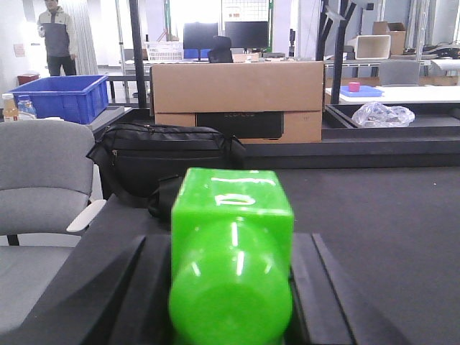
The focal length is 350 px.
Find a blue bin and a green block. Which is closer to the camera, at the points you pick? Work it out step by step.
Blue bin: pixel (61, 97), depth ≈ 148.5 cm
Green block: pixel (231, 295), depth ≈ 7.5 cm
Depths: 7.5 < 148.5
Closer: green block
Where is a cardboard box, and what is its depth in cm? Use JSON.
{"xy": [237, 89], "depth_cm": 92.6}
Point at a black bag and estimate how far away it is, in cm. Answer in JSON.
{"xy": [162, 162], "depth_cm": 80.7}
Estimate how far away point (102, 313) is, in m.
0.071
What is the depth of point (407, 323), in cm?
45.8
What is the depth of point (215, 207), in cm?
8.9
